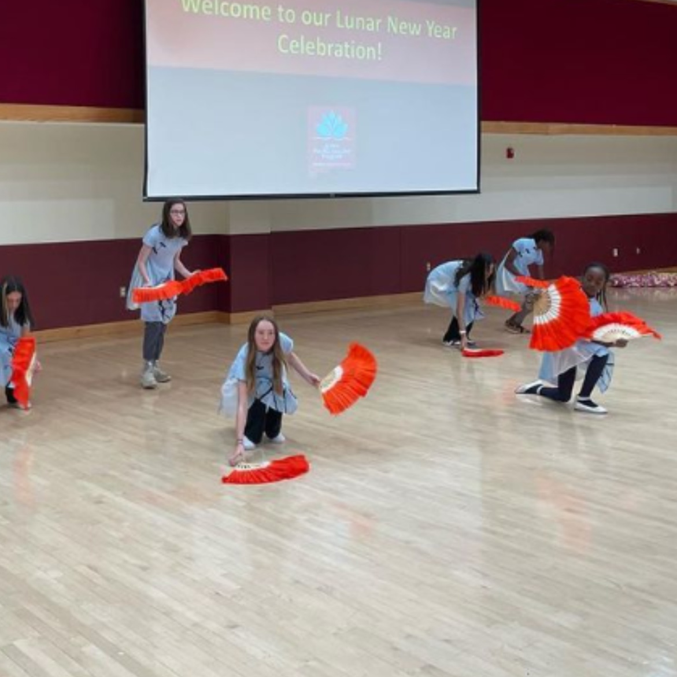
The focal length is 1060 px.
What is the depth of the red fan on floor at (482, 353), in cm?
925.0
